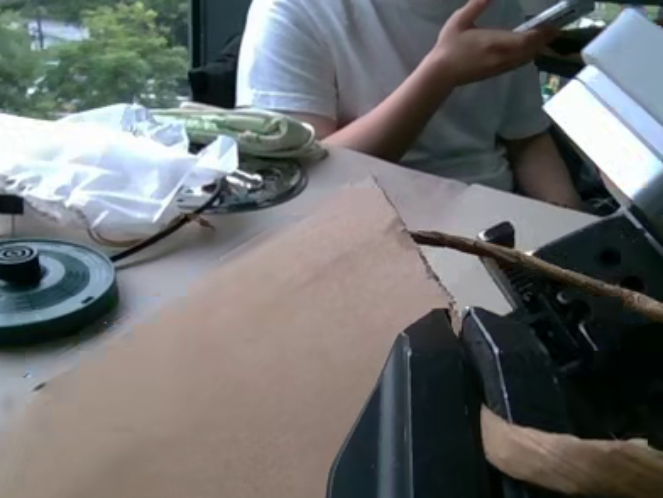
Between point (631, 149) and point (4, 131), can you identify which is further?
point (4, 131)

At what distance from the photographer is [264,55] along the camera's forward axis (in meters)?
0.941

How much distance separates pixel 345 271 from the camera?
0.472 feet

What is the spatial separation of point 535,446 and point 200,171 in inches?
21.17

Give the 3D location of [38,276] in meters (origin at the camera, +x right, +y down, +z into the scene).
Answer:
(-0.189, 0.019, 0.452)

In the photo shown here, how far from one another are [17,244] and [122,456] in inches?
14.41

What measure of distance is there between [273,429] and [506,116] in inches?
37.25

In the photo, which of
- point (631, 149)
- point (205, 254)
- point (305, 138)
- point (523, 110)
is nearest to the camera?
point (631, 149)

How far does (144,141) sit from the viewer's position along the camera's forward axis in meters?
0.589

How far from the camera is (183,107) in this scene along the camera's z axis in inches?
29.13

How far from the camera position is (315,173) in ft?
2.332

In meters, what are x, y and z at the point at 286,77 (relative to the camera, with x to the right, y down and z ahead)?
(-0.058, -0.229, 0.928)

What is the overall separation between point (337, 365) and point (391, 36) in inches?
35.00

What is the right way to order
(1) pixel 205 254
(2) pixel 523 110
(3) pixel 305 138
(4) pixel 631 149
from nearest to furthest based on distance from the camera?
(4) pixel 631 149 < (1) pixel 205 254 < (3) pixel 305 138 < (2) pixel 523 110

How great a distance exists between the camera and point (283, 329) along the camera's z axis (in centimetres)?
14.1

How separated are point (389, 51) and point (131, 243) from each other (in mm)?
549

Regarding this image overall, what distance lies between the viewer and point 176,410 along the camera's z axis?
0.143 m

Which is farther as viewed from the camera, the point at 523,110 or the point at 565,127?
the point at 523,110

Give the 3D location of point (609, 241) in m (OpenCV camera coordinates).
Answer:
(0.065, -0.002, 0.151)

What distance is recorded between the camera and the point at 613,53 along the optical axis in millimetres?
123

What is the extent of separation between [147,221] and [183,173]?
5.7cm

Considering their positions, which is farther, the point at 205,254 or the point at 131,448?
the point at 205,254

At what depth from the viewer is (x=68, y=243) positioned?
501 millimetres
